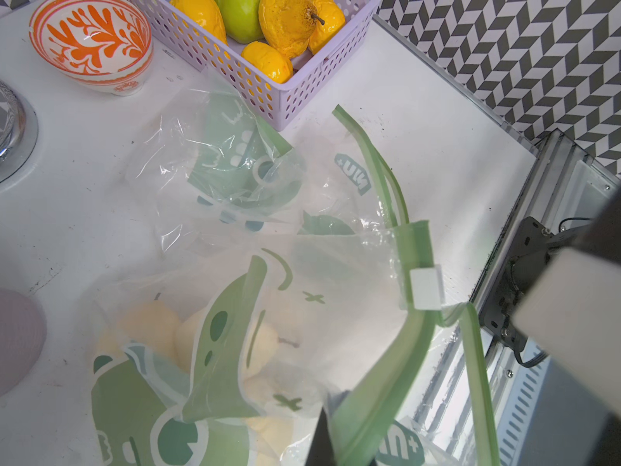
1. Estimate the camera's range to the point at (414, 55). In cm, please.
~47 centimetres.
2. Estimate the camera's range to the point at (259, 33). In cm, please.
~38 centimetres.
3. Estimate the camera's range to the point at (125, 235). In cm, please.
~31 centimetres.
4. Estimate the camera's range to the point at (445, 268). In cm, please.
~36 centimetres.
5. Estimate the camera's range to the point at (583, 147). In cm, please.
~47 centimetres.
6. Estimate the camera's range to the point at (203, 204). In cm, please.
~33 centimetres.
